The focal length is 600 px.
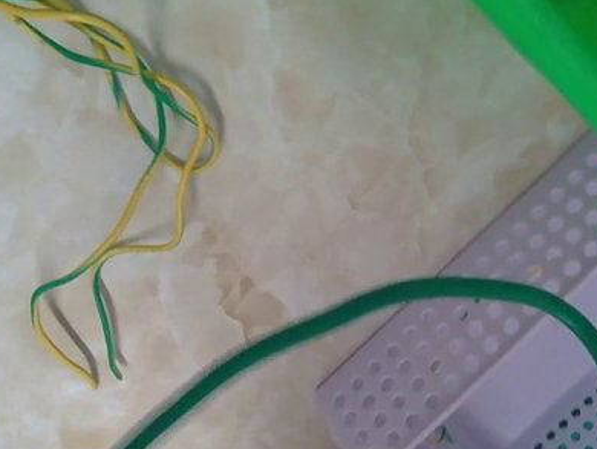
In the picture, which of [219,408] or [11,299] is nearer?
[11,299]

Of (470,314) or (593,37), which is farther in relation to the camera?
(470,314)

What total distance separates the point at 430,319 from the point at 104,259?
0.182m

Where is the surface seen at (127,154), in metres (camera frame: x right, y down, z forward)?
(-0.069, -0.028, 0.258)

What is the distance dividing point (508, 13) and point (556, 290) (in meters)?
0.170

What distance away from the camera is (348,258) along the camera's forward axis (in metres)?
0.331

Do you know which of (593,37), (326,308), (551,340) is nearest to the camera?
(593,37)

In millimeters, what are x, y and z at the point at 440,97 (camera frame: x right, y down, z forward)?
(71, -64, 302)

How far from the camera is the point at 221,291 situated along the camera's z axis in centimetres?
31.0

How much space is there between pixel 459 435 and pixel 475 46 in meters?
0.311

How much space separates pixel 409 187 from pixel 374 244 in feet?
0.121

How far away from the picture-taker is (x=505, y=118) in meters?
0.325

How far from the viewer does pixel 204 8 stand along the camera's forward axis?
242 millimetres

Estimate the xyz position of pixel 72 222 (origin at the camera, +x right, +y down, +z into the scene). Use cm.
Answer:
(-9.4, 0.0, 26.4)

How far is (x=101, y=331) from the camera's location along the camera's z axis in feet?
0.968

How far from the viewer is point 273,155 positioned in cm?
28.4

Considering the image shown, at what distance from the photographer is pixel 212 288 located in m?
0.307

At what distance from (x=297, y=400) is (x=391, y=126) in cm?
18.1

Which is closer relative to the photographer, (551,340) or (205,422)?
(205,422)

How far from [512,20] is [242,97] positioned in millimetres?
122

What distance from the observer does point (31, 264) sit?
0.265 m

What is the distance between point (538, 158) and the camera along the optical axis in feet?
1.145

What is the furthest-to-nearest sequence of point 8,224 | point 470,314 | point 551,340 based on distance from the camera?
point 551,340 > point 470,314 > point 8,224
